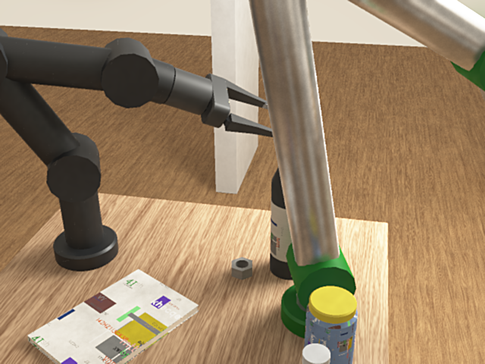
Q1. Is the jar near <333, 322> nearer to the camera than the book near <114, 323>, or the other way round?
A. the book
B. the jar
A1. B

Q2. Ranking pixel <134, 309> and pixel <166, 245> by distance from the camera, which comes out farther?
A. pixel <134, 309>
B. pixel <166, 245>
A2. B

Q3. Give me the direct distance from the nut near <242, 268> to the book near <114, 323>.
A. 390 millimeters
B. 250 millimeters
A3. B

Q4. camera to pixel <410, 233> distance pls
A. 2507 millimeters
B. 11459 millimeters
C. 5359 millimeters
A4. A

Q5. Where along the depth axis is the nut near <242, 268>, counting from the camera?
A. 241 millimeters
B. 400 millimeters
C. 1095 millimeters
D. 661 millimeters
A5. C

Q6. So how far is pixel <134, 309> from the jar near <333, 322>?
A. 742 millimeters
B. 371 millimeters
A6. B

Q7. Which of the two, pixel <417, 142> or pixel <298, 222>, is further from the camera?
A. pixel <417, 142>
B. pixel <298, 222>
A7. A

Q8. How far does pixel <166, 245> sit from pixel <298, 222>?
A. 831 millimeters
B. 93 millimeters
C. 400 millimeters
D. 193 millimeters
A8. C

